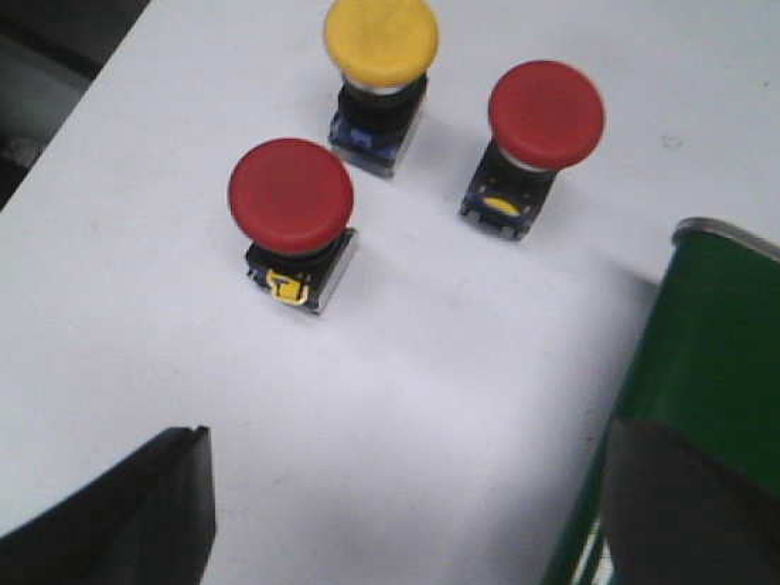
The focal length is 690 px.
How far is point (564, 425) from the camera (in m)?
0.277
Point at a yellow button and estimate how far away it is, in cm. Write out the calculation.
Location: (381, 41)
Opposite edges: (326, 43), (436, 43)
Size in pixels = 436 - 326 = 110 px
Real size ≈ 3.6 cm
Distance = focal length · real size / size in pixels = 690 · 3.6 / 110 = 22.6 cm
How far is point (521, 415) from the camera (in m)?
0.277
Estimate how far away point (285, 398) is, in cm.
27.2
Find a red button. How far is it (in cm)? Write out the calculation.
Location: (289, 187)
Opposite edges: (230, 196), (353, 196)
Size in pixels = 353 - 230 = 123 px
Real size ≈ 3.7 cm
Distance = focal length · real size / size in pixels = 690 · 3.7 / 123 = 20.8 cm
